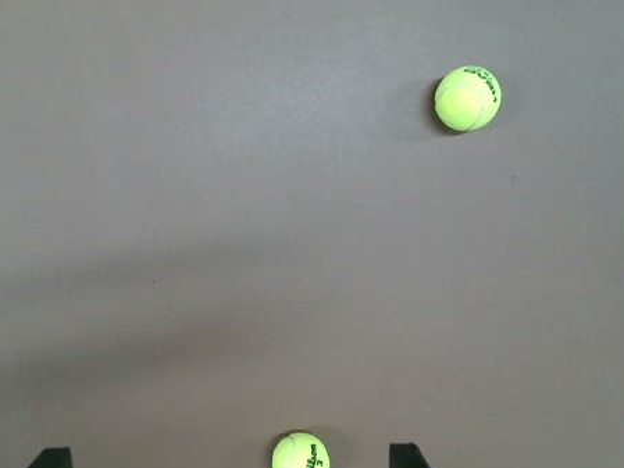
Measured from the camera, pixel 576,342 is 68.3 cm away.
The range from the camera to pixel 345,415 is 66.2 cm.
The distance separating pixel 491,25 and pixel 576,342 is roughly 39.1 cm.
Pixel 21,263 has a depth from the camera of 59.1 cm.
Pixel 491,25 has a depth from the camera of 61.8 cm.
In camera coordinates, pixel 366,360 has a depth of 65.5 cm.
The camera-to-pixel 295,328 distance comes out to 63.9 cm.
